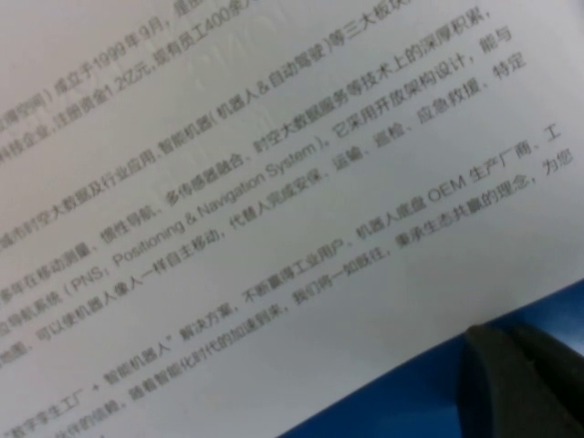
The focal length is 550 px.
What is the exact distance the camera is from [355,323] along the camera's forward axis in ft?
0.36

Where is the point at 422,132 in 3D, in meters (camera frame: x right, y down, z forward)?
(0.026, -0.018, 0.106)

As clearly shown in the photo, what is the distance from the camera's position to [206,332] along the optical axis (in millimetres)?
111

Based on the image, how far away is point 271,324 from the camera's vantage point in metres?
0.11

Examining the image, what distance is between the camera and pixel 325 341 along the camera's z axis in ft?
0.36

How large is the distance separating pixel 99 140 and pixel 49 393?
53 mm

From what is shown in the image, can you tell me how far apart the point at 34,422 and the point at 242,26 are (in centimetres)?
9.0

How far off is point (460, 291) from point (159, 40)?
0.08 meters

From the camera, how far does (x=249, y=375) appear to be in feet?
0.37

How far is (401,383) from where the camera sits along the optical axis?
11.1 centimetres

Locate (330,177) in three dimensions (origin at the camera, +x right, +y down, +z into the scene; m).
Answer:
(0.008, -0.010, 0.107)

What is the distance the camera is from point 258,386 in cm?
11.2

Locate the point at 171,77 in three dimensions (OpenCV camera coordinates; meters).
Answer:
(-0.023, -0.029, 0.107)

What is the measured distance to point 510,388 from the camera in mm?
84

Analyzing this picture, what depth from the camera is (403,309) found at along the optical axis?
0.360 ft

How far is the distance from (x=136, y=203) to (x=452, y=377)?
7.2cm

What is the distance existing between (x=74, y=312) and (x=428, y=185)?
7.5 cm

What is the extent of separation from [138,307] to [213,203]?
2.6 cm
